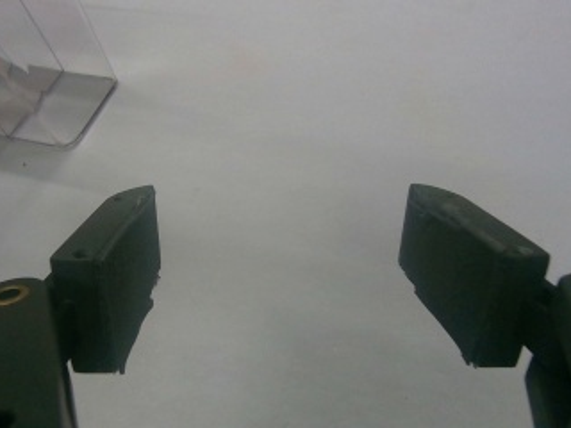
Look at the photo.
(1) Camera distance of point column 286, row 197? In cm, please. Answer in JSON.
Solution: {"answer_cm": 18.3}
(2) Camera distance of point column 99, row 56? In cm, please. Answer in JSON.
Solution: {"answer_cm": 22.2}
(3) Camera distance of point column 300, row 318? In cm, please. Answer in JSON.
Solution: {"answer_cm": 15.3}
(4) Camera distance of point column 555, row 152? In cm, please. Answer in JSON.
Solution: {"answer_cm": 19.1}
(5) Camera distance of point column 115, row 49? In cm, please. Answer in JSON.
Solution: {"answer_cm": 24.9}
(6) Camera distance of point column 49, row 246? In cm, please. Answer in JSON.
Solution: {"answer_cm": 17.2}
